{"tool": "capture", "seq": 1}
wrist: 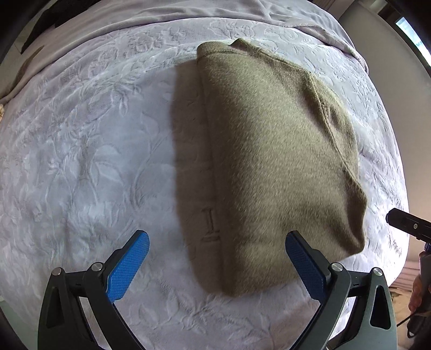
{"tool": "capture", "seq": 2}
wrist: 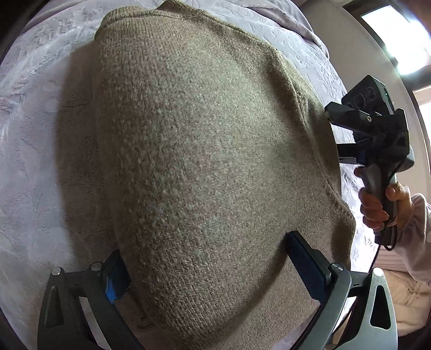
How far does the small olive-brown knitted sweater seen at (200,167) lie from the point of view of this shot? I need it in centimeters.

7.0 cm.

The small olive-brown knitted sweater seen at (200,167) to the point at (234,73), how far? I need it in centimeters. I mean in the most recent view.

6.6 cm.

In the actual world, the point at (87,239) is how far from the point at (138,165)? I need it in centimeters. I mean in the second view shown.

6.8 cm.

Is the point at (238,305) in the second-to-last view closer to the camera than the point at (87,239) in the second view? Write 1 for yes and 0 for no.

0

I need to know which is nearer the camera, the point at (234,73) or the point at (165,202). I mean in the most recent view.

The point at (165,202).

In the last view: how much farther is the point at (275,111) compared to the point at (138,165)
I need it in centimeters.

4.7 cm.

